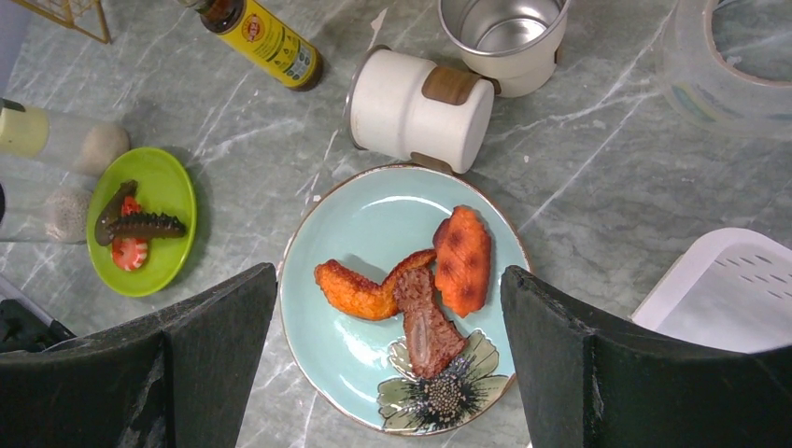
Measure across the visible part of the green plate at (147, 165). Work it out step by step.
Actual span ≈ 15.2 cm
Edges: (131, 296), (152, 147)
Apparent span = sqrt((152 - 131)^2 + (296 - 147)^2) = 150 px
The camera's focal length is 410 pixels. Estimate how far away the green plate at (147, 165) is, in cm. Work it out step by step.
Depth = focal length * actual span / apparent span = 410 * 15.2 / 150 = 41.5 cm
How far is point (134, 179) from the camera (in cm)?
42.9
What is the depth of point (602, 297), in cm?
27.5
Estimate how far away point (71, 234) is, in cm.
43.5
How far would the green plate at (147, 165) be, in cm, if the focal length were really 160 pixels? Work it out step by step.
Depth = focal length * actual span / apparent span = 160 * 15.2 / 150 = 16.2 cm
